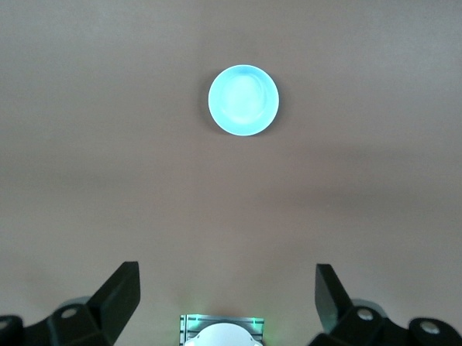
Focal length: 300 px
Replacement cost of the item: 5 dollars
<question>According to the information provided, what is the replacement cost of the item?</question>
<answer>5 dollars</answer>
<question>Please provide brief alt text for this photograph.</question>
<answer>Gripper's view of a light blue dish on a plain surface</answer>
<question>Does pointing the jaws straight at the blue bowl at x=243, y=101 require an upward or a downward shift in the gripper camera image?</question>
<answer>Up.</answer>
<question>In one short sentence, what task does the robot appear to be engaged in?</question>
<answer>The gripper appears to be approaching an item on a flat surface, possibly to pick it up.</answer>
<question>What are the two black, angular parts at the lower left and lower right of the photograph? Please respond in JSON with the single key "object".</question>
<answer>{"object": "gripper fingers"}</answer>
